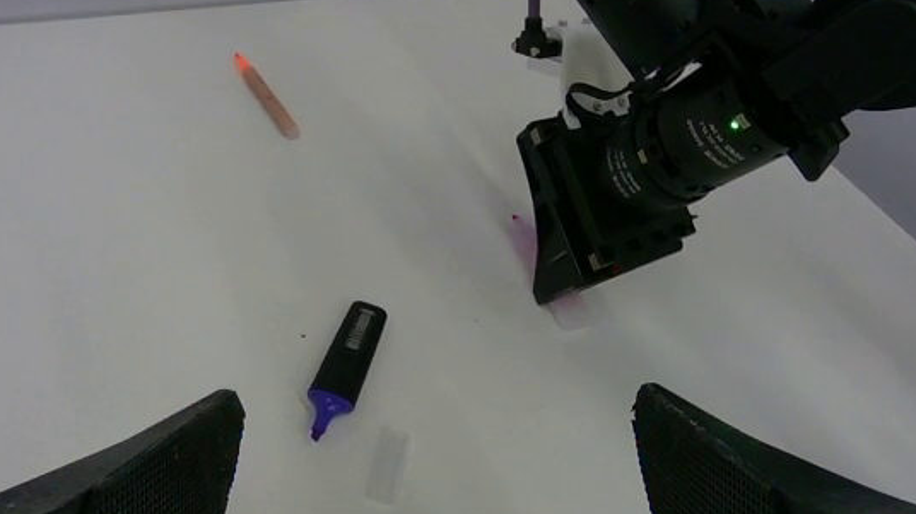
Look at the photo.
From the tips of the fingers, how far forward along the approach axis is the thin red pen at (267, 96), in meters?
0.390 m
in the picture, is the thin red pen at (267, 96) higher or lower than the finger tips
Higher
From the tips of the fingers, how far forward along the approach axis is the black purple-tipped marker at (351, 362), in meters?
0.147 m
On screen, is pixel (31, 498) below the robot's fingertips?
Yes
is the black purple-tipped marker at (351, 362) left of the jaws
Yes
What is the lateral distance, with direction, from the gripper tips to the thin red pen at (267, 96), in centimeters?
13.4 cm to the left
